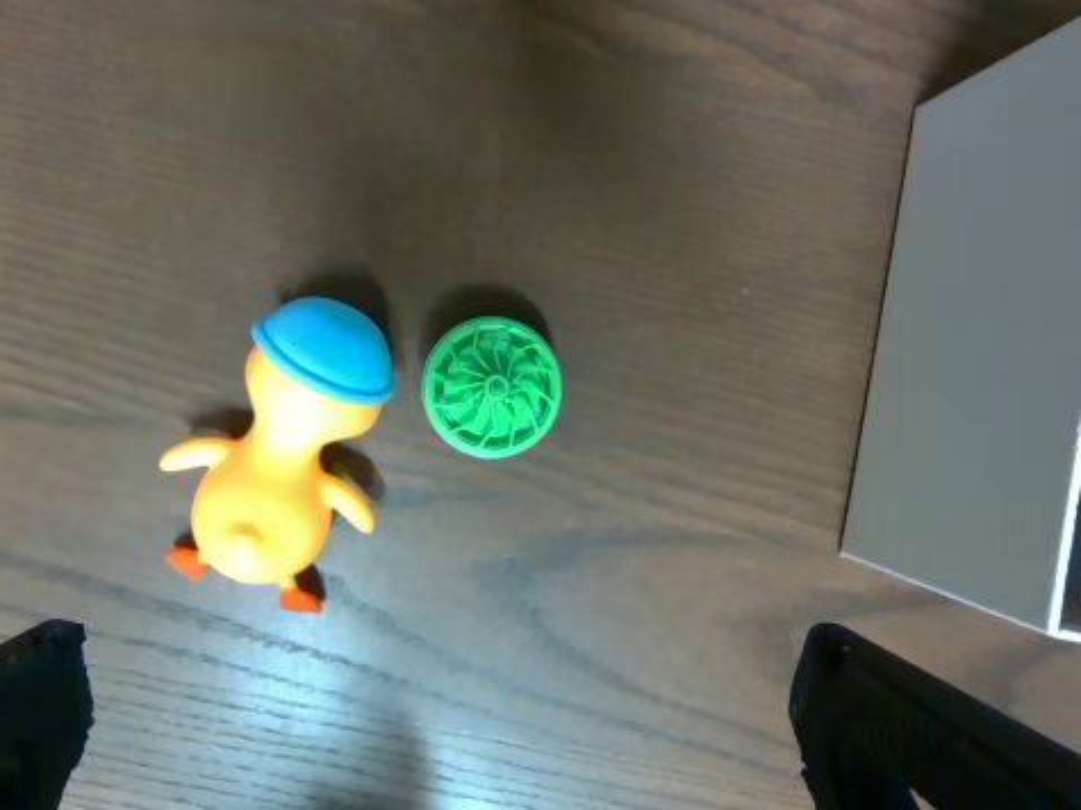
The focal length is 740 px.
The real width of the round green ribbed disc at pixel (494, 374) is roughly 50 mm.
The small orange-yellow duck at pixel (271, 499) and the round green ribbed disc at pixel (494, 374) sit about 90 mm from each other.
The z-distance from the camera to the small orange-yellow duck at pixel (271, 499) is 253 mm.
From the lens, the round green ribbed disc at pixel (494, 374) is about 268 mm away.
